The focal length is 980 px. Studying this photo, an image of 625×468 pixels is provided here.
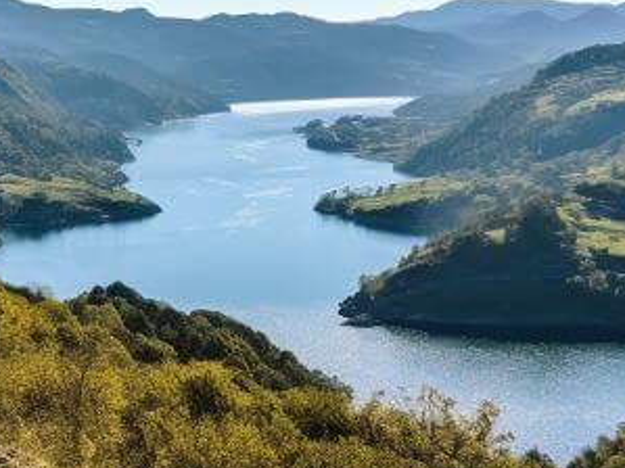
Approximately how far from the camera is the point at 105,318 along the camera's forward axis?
34434mm

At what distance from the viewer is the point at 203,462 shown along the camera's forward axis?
7.75 m

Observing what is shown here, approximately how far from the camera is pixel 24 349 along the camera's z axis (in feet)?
40.1

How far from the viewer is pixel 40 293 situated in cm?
2759

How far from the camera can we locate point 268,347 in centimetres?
5492

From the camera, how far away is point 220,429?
10.1 metres

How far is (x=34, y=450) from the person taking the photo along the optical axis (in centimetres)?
719
